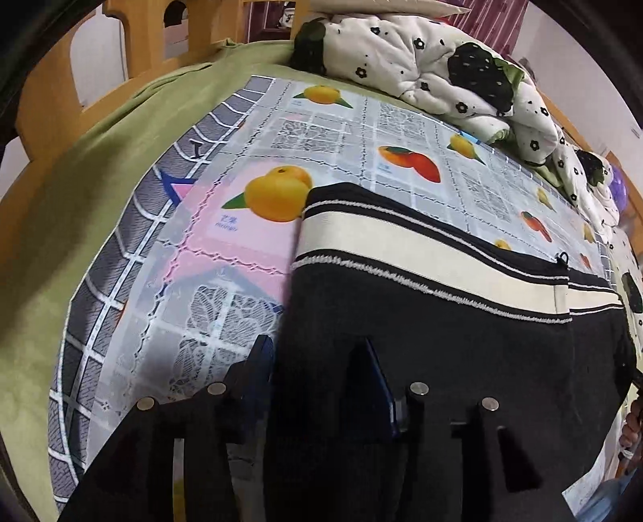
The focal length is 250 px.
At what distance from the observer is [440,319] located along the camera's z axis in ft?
0.447

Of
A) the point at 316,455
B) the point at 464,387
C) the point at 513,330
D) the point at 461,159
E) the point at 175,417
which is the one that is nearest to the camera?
the point at 175,417

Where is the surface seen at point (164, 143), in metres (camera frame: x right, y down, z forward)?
(-0.174, -0.155, 0.210)

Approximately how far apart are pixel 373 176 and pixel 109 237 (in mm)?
236

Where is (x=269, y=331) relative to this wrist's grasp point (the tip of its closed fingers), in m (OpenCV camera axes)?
(-0.028, -0.004, 0.011)

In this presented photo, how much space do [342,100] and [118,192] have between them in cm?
32.2

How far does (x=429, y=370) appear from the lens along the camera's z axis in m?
0.124

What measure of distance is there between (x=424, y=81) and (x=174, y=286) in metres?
0.559

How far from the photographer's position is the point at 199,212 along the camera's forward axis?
17.3cm

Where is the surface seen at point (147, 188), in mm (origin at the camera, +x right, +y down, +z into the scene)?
(-144, -77, 164)

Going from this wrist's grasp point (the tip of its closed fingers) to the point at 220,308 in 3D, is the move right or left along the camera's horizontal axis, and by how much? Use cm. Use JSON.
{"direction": "left", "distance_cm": 5.9}

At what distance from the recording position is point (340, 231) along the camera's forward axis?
138mm

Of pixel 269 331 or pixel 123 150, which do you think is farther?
pixel 123 150

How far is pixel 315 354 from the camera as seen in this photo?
117 millimetres

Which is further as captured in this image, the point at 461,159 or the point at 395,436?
the point at 461,159

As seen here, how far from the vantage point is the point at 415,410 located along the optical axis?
0.223 ft

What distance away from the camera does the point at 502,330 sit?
0.463 feet

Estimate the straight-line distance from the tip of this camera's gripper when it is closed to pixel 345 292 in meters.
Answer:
0.032

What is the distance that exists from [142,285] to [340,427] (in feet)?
0.489

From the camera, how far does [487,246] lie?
0.544ft

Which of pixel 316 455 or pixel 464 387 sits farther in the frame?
pixel 464 387

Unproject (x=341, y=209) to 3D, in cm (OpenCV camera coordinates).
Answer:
(1.5, -4.2, 14.3)

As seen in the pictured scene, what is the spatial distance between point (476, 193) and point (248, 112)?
315 mm

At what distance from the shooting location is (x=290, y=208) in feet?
0.614

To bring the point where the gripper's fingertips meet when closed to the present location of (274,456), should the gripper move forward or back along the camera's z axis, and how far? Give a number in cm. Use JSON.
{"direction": "back", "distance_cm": 3.6}

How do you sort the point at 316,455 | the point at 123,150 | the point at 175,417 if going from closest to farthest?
the point at 175,417 → the point at 316,455 → the point at 123,150

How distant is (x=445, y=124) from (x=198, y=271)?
0.463 m
